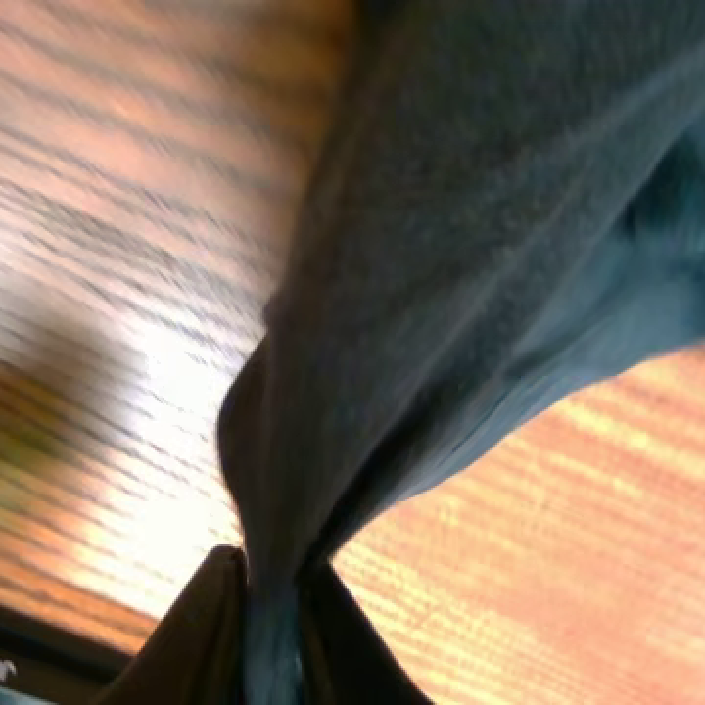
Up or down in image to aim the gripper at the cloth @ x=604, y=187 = up
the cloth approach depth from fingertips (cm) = 8.1
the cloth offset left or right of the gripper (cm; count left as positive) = -7.9
